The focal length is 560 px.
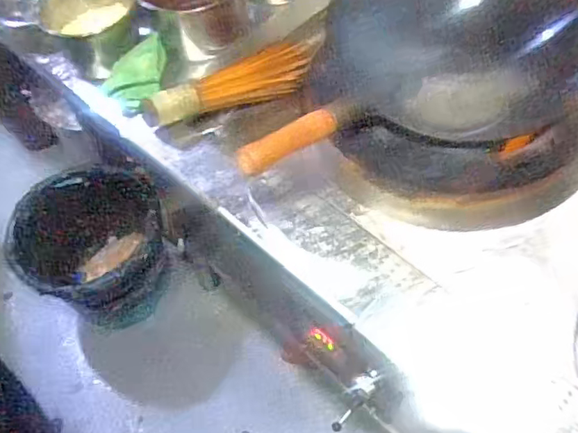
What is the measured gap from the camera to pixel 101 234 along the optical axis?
1442mm

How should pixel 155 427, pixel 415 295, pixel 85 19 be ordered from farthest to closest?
pixel 155 427
pixel 85 19
pixel 415 295

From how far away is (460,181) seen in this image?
744mm

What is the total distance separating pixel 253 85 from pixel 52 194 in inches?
28.77

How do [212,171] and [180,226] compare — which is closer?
[212,171]

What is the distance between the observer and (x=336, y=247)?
73.8 cm

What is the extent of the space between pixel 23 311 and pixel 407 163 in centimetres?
122.7

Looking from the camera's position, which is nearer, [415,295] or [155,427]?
[415,295]

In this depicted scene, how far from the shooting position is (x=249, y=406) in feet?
4.563

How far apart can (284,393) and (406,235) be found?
0.743 meters

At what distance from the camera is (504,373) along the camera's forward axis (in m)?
0.751

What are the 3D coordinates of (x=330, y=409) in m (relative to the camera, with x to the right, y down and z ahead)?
(0.101, 0.471, 1.364)

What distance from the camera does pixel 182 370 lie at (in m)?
1.458

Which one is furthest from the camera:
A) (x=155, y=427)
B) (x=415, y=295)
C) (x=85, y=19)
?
(x=155, y=427)

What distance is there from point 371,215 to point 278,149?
241 millimetres

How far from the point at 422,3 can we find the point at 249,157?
0.424 meters

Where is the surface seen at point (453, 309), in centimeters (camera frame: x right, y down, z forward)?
(22.4, 12.6, 75.5)

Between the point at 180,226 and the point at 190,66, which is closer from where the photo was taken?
the point at 190,66

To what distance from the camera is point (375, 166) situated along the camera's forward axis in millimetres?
780

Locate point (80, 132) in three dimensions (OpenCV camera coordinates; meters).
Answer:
(-0.521, -0.212, 1.405)

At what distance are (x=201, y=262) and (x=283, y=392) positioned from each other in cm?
39.4

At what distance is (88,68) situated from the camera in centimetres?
94.3

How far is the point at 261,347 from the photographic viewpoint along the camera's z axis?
1.450m
